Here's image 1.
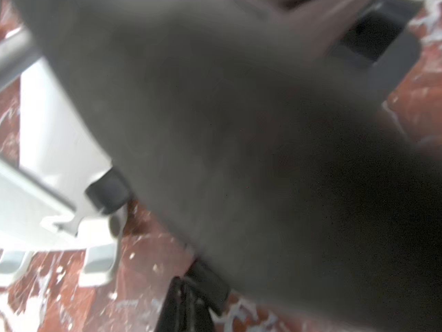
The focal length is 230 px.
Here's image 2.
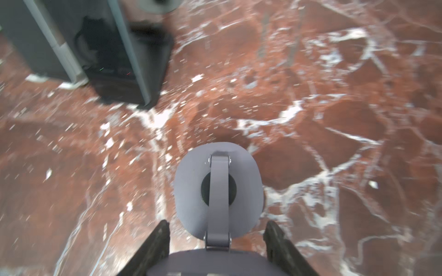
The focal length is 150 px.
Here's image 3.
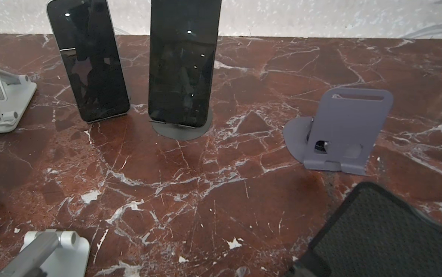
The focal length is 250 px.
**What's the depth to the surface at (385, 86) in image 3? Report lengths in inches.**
16.8

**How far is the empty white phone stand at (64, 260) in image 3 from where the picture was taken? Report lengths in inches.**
7.9

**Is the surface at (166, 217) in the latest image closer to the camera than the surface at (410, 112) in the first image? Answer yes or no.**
No

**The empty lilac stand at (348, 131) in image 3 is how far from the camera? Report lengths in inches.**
11.1

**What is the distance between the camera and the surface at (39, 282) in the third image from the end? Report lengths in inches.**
4.7

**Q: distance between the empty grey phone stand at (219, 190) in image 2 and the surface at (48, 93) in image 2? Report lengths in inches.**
11.6

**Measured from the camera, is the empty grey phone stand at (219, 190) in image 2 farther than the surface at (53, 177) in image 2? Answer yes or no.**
No

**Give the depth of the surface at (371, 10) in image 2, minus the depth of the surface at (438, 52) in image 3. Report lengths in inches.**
-10.5

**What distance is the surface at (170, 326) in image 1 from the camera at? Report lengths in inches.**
2.7

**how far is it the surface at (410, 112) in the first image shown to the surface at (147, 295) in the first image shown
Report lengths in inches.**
5.3

